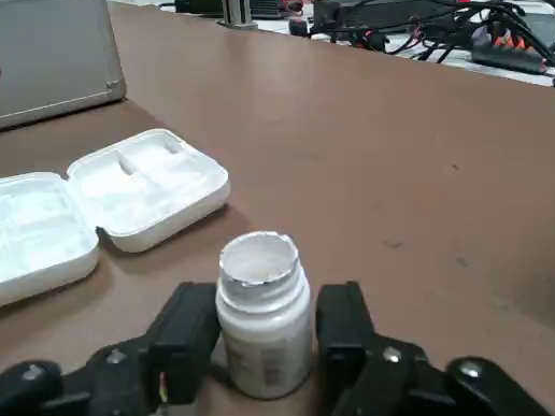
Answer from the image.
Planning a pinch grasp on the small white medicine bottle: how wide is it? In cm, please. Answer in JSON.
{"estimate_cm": 3.0}
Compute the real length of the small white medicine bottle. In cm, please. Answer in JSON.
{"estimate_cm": 6.1}
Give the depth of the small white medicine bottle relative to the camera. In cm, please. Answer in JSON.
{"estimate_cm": 13.0}
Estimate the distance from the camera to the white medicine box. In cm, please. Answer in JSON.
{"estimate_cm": 24.5}
